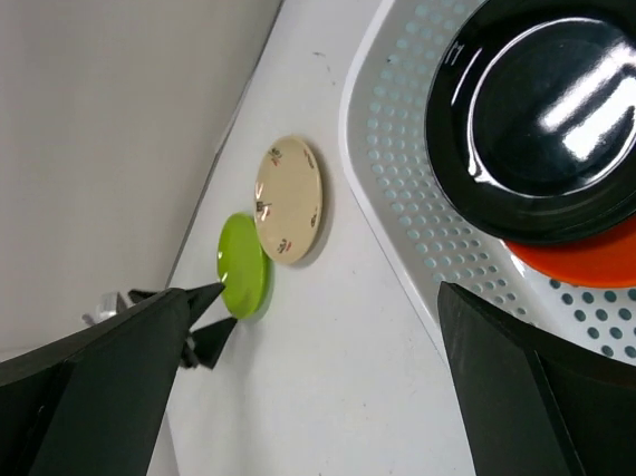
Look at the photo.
1. From where the camera stands, is the spot at pixel (x=94, y=191) or the plastic bin seen at (x=415, y=167) closer?
The plastic bin seen at (x=415, y=167).
2. For the spot at pixel (x=202, y=401) and the orange plate seen at (x=627, y=256), how much farther from the camera is the first?
58.5 centimetres.
3. Estimate, in the real 3D scene, the distance from the orange plate seen at (x=627, y=256) to the plastic bin seen at (x=415, y=167).
15.7 centimetres.
